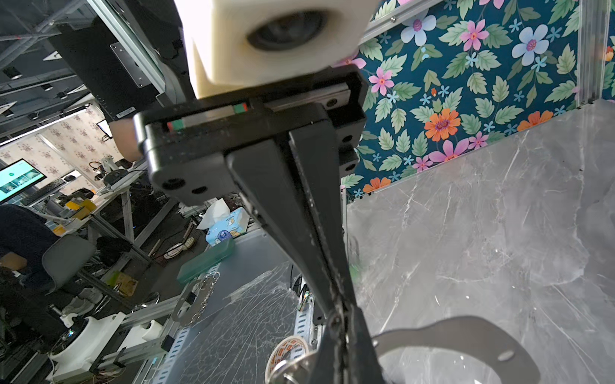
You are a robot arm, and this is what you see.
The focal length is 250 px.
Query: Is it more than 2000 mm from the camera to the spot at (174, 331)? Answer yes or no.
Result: No.
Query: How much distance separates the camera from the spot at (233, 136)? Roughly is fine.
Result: Roughly 107 mm.
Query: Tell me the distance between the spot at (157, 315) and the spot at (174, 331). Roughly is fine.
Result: My estimate is 131 mm.
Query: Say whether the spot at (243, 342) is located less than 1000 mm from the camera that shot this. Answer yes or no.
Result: Yes.
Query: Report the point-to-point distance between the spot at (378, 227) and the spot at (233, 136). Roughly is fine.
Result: Roughly 581 mm in a straight line.
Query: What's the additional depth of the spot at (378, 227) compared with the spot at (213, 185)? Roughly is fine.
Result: Around 519 mm deeper.
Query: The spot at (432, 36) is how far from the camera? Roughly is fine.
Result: 574 mm from the camera.
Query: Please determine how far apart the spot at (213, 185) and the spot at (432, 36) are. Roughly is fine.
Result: Just about 683 mm.
